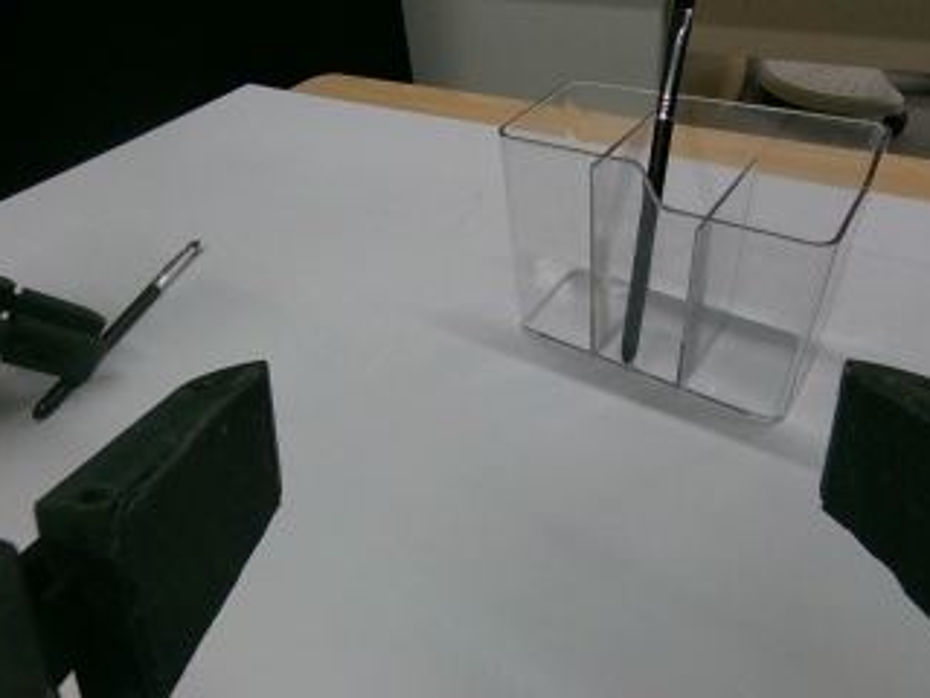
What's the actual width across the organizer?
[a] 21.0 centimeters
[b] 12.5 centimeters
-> b
